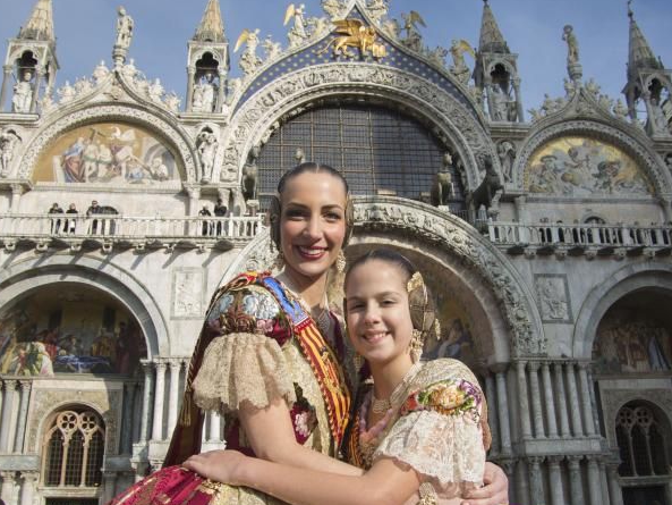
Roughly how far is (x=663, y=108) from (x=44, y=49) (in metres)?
19.9

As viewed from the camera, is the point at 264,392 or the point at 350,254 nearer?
the point at 264,392

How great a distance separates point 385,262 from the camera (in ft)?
7.69

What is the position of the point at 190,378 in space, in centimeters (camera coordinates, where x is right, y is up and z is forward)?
(-49, -42, 226)

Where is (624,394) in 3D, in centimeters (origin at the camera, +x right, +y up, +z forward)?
(767, -376, 1760)

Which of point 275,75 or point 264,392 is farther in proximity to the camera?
point 275,75

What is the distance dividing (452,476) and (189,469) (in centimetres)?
78

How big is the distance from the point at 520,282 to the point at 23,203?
12881 millimetres

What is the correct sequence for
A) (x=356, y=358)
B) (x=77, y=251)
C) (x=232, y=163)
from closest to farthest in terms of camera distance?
(x=356, y=358) → (x=77, y=251) → (x=232, y=163)

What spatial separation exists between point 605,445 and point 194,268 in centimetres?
1062

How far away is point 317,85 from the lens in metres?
20.2

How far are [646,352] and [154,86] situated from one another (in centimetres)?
1553

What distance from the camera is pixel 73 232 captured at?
16.6m

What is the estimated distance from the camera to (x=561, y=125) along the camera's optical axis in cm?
2027

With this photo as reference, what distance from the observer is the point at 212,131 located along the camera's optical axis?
755 inches

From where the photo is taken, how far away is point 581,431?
1488 cm

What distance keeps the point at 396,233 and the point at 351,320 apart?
1418 cm

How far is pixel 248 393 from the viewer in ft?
6.35

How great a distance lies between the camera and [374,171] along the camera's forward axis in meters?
19.9

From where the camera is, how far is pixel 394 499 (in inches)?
71.5

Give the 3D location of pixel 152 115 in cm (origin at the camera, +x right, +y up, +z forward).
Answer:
(-510, 380, 1926)

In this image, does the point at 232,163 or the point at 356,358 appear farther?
the point at 232,163

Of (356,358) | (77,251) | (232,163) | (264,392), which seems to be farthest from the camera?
(232,163)
